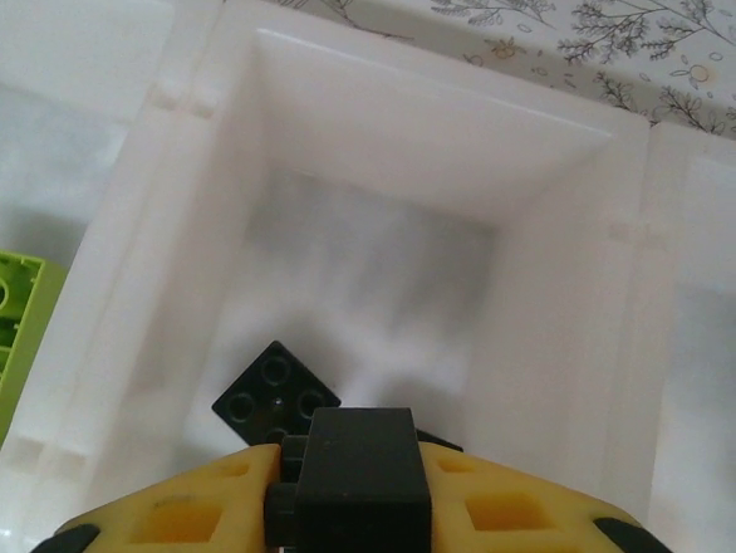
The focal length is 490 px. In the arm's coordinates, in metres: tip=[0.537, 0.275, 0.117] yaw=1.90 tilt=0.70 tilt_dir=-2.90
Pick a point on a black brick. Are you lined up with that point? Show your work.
Black brick: at (353, 445)
Where the gripper would land if it went straight down: (343, 468)
Error right in the image ≈ 0.000 m
Error up in the image ≈ 0.005 m
Image right, in the arm's axes = (cos(yaw), sin(yaw)) = (cos(1.90), sin(1.90)) = (-0.323, 0.946)
Image up, in the arm's axes = (-sin(yaw), cos(yaw)) = (-0.946, -0.323)
Move = error right × image right + error up × image up = 0.000 × (-0.323, 0.946) + 0.005 × (-0.946, -0.323) = (-0.005, -0.002) m
New position = tip + move = (0.537, 0.275) + (-0.005, -0.002) = (0.532, 0.273) m
Length of the move = √((-0.005)² + (-0.002)²) = 0.005 m
Lined up (within 0.02 m)? 0.005 < 0.02, so yes
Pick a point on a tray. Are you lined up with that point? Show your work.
Tray: at (436, 118)
Where the gripper would land if it went straight down: (343, 468)
Error right in the image ≈ 0.030 m
Error up in the image ≈ 0.092 m
Image right, in the arm's axes = (cos(yaw), sin(yaw)) = (cos(1.90), sin(1.90)) = (-0.323, 0.946)
Image up, in the arm's axes = (-sin(yaw), cos(yaw)) = (-0.946, -0.323)
Move = error right × image right + error up × image up = 0.030 × (-0.323, 0.946) + 0.092 × (-0.946, -0.323) = (-0.097, -0.001) m
New position = tip + move = (0.537, 0.275) + (-0.097, -0.001) = (0.440, 0.274) m
Length of the move = √((-0.097)² + (-0.001)²) = 0.097 m
Lined up (within 0.02 m)? 0.097 ≥ 0.02, so no
